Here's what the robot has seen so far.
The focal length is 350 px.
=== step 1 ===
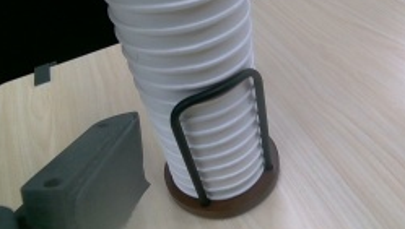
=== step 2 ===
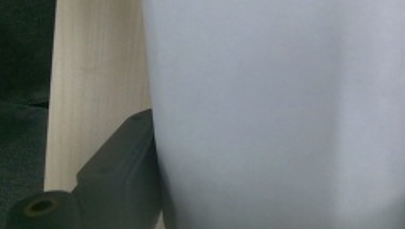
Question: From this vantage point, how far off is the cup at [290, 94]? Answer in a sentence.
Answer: The distance between the camera and the cup at [290, 94] comes out to 6.0 centimetres.

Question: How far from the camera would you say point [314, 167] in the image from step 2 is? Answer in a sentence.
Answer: Looking through the camera, point [314, 167] in the image from step 2 is about 6.3 centimetres away.

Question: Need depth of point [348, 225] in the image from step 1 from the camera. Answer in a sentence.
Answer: Point [348, 225] in the image from step 1 is at a depth of 27.3 centimetres.

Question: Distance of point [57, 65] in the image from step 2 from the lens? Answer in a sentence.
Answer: The camera is separated from point [57, 65] in the image from step 2 by 23.9 centimetres.

